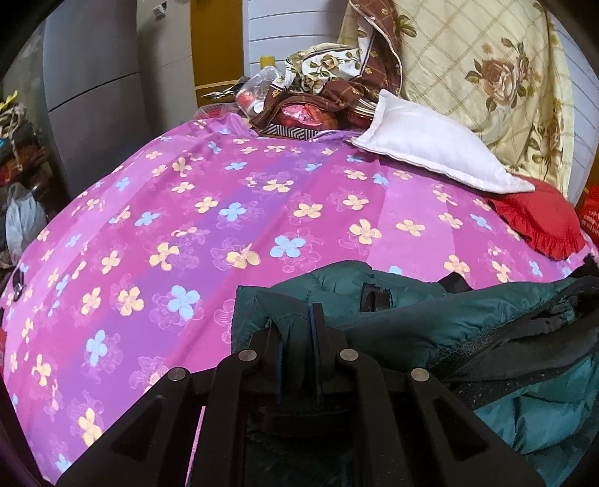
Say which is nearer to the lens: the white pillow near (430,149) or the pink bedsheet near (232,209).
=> the pink bedsheet
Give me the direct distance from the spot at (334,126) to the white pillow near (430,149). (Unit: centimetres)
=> 32.1 cm
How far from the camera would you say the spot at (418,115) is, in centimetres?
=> 45.2 cm
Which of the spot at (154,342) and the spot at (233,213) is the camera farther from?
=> the spot at (233,213)
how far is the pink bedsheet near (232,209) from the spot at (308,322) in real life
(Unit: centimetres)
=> 25.0 cm
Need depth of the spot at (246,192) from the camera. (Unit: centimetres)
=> 34.7 cm
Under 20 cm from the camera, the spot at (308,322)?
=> yep
